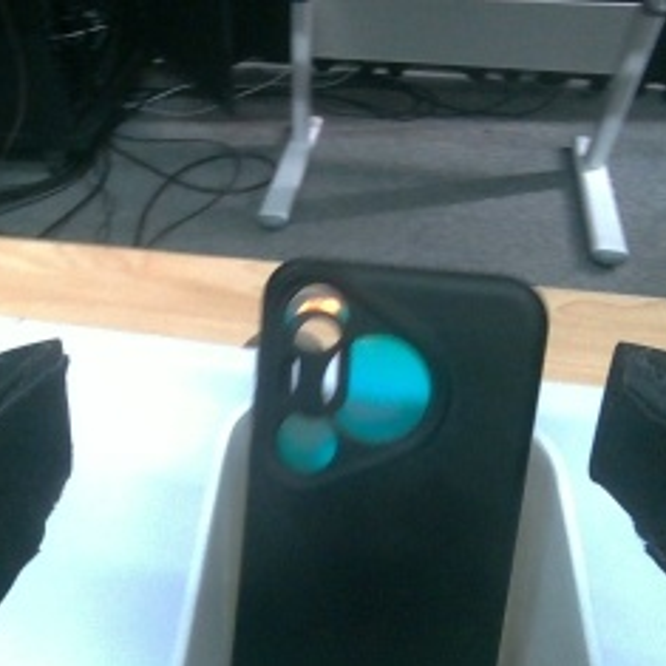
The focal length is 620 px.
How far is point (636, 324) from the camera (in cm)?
36.8
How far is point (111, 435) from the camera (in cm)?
29.9
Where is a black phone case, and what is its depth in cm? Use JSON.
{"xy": [381, 520], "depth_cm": 17.2}
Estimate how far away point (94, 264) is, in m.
0.420
